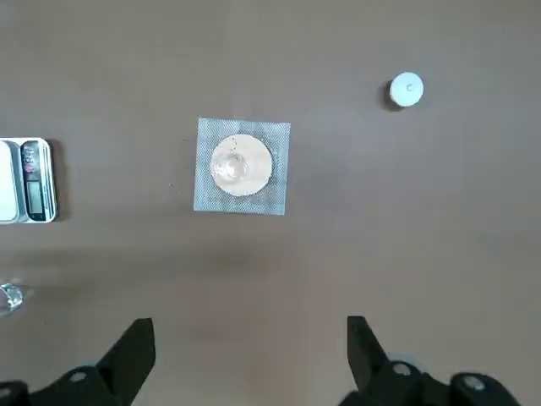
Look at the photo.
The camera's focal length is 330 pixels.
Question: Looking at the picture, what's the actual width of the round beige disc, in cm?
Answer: roughly 8.1 centimetres

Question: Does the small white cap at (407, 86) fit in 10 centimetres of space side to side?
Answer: yes

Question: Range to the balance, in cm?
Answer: Depth: 56.6 centimetres.

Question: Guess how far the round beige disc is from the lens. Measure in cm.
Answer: It's about 43.7 centimetres away.

